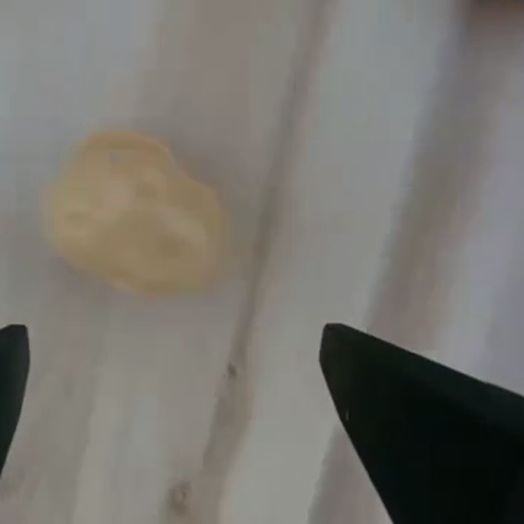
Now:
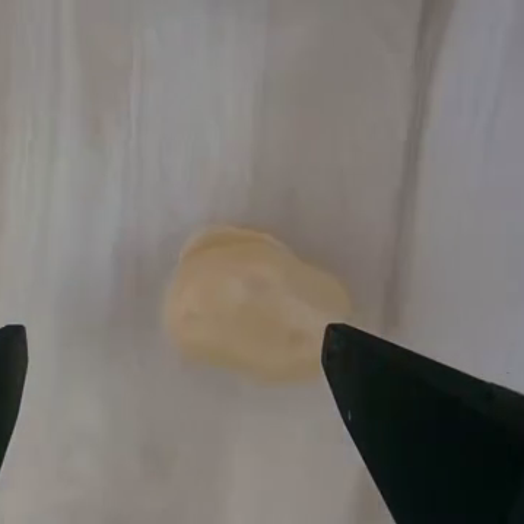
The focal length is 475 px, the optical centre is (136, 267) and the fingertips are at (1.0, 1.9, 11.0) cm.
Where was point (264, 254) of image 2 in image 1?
[153, 160]
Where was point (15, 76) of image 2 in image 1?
out of view
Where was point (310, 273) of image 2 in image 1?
[193, 186]
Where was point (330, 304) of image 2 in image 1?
[209, 217]
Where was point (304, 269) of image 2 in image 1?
[188, 182]
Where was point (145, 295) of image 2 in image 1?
[25, 203]
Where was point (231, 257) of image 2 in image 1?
[117, 163]
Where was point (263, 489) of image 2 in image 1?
[130, 400]
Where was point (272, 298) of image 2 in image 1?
[155, 206]
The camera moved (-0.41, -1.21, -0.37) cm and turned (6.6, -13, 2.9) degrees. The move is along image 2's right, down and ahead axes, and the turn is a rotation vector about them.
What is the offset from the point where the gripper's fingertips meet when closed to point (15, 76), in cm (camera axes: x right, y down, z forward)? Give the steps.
In image 1: out of view, so can't triangulate
Depth ≈ 17.5 cm
Right of the camera = (x - centre x) · depth / focal length = (15 - 136) · 17.5 / 475 = -4.5 cm
Down from the camera = (y - centre y) · depth / focal length = (76 - 267) · 17.5 / 475 = -7.0 cm
From the fingertips = (right, down, depth) - fingertips = (-4.5, -7.0, 17.5) - (1.0, 1.9, 11.0) = (-5.5, -8.9, 6.5) cm
Between the fingers? no
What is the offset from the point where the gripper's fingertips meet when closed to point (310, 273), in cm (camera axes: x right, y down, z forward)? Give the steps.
In image 1: (193, 186)
Lens distortion: small
Without the rotation = (193, 186) rotated by (-6.6, 13, -2.9) degrees = (303, 233)
Shift in y = 233 - 273 = -40 px
Pixels from centre = 233 - 267 = -34 px
Depth = (focal length · move down - pixels from centre · move ahead) / shift = (475 · (-1.21) - (-34) · (-0.37)) / (-40) = (-574.75 - 12.58) / (-40) = -587.33 / (-40) = 14.7 cm
Right of the camera = (x - centre x) · depth / focal length = (310 - 136) · 14.7 / 475 = 5.4 cm
Down from the camera = (y - centre y) · depth / focal length = (273 - 267) · 14.7 / 475 = 0.2 cm
From the fingertips = (right, down, depth) - fingertips = (5.4, 0.2, 14.7) - (1.0, 1.9, 11.0) = (4.4, -1.7, 3.7) cm
Between the fingers? no
